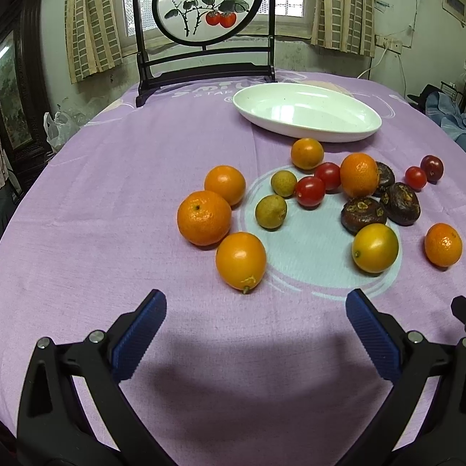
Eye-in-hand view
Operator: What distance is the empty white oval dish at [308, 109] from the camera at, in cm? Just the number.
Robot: 36.7
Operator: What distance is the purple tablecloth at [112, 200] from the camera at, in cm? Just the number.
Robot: 21.2
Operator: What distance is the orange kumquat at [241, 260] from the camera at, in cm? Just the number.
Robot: 13.6
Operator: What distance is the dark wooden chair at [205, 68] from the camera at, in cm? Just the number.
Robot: 45.7
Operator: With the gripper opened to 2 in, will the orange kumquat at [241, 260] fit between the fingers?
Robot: Yes.
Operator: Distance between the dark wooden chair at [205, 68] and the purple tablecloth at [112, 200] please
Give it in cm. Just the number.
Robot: 45.8
